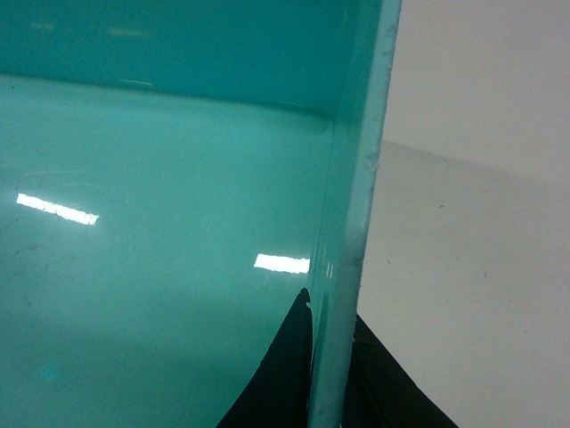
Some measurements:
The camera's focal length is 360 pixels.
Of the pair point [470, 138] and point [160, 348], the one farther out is point [470, 138].
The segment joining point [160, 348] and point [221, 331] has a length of 1 inch.
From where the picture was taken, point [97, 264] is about 7 inches away.
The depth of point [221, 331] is 6 inches.
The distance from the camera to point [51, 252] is 7 inches.
